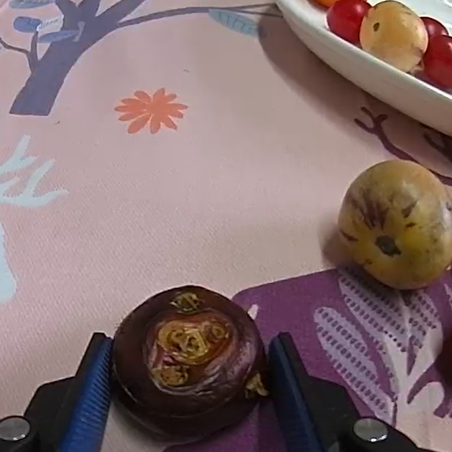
For the dark purple fruit near (187, 350), is its width over 2 cm? Yes or no? yes
Please report the distance between the lens and the dark purple fruit near (187, 350). Use cm. 10.6 cm
